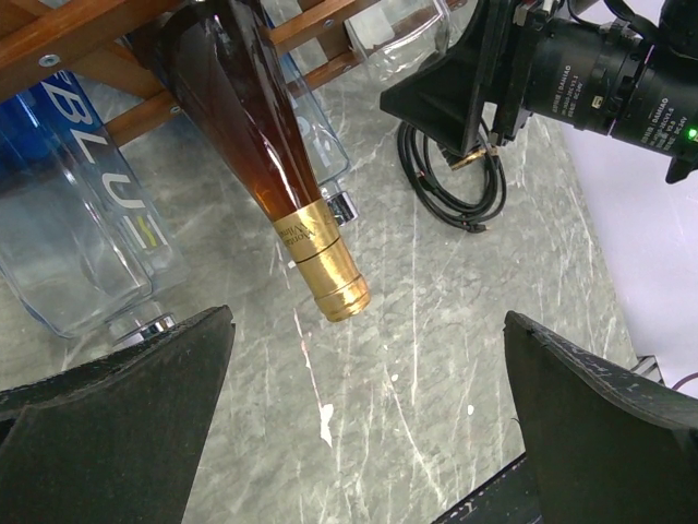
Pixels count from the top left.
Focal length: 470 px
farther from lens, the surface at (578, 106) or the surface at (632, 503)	the surface at (578, 106)
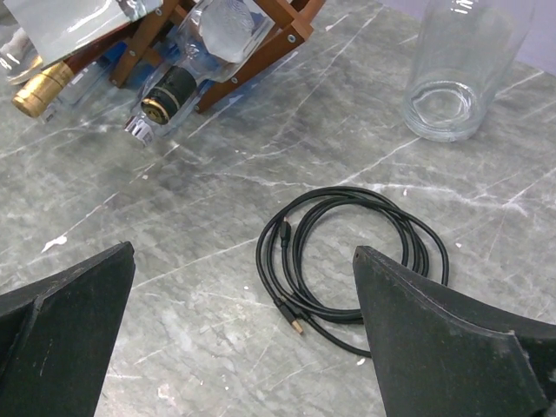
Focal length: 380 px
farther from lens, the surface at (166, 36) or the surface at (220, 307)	the surface at (166, 36)
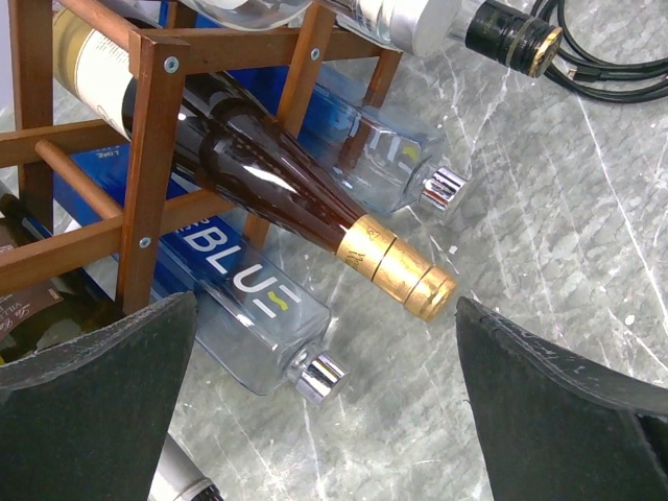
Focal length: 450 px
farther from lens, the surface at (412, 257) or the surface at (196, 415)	the surface at (196, 415)
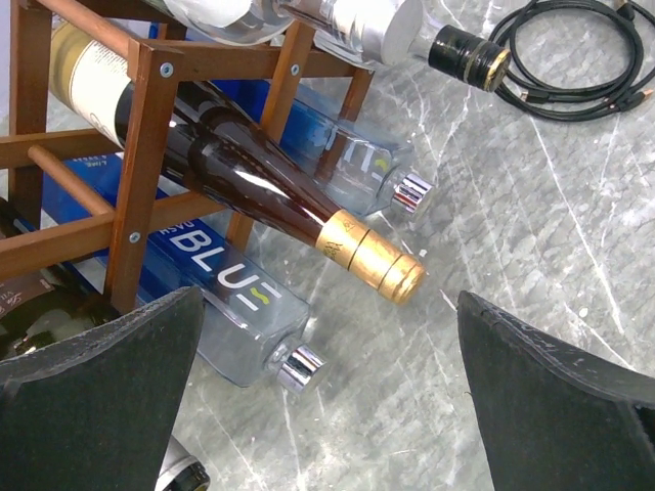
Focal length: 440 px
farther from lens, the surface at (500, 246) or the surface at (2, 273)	the surface at (500, 246)
